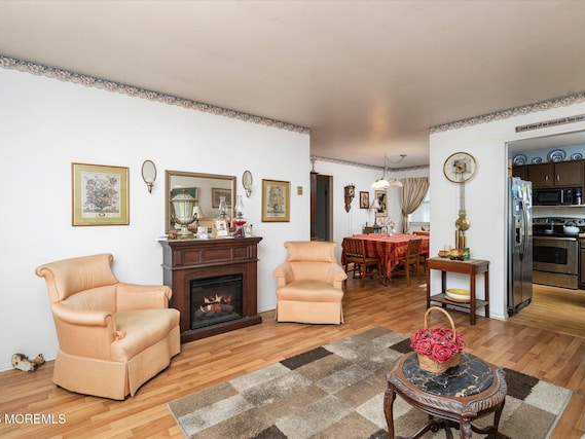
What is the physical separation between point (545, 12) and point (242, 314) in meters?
3.65

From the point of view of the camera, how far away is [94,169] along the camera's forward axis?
3.01 m

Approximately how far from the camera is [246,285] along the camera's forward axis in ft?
12.1

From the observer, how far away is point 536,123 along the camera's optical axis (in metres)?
3.66

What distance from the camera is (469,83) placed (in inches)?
123

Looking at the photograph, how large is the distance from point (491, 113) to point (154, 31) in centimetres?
392

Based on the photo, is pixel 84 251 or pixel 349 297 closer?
pixel 84 251

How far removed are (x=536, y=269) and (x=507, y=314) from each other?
2.53 m

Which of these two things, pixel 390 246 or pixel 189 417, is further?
pixel 390 246

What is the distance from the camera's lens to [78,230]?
9.68ft

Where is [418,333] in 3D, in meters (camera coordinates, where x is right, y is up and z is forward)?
(0.69, -0.62, 1.72)

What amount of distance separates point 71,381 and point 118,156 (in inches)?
78.9

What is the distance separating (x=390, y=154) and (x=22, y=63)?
5927 mm

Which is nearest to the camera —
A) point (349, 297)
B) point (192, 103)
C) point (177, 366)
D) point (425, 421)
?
point (425, 421)

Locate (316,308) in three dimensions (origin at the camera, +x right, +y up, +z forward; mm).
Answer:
(271, -1023, 3625)

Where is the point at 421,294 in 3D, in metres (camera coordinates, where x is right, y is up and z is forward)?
(2.04, -1.19, 5.04)

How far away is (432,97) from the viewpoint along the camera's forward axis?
3.47 metres

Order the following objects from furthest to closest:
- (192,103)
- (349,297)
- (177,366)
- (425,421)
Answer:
(349,297)
(192,103)
(177,366)
(425,421)

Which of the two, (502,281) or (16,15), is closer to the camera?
(16,15)

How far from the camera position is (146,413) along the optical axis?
2053 millimetres

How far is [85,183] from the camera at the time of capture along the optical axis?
9.77 feet

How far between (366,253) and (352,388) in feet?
11.8

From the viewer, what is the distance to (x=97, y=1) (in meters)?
1.94
